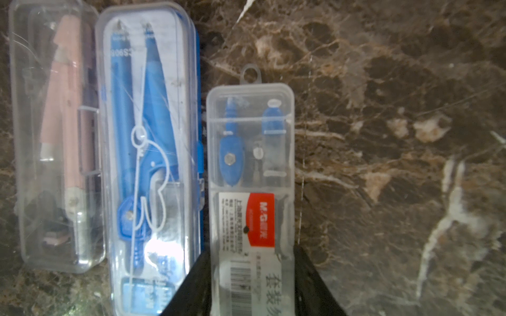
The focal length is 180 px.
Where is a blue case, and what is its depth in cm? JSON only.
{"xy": [146, 35], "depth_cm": 8.6}
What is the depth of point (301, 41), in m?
0.09
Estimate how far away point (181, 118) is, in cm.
8.7
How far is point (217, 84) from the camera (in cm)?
9.8
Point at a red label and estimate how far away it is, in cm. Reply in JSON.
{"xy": [261, 223], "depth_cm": 8.2}
